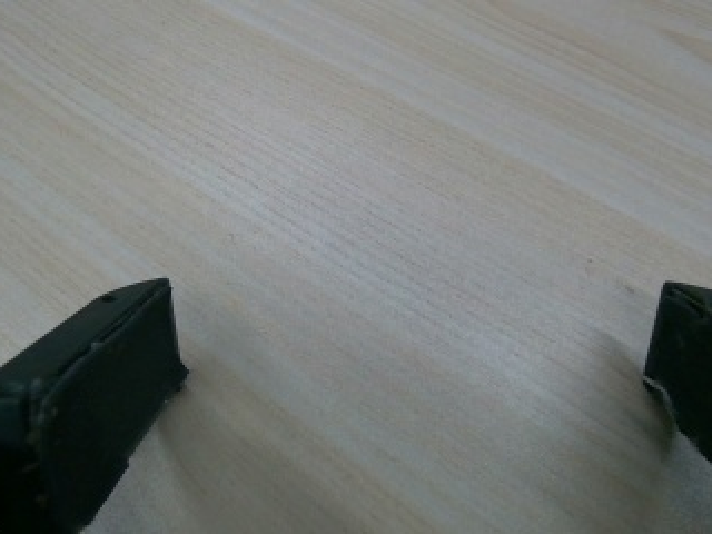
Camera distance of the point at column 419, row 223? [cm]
I'd say 12.0 cm.
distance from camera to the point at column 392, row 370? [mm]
Estimated at 105 mm.
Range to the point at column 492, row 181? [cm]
Estimated at 12.4 cm.
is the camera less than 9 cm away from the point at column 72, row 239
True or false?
False.
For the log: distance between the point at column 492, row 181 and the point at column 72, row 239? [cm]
About 10.6 cm apart.
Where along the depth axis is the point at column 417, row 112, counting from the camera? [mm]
About 134 mm from the camera.
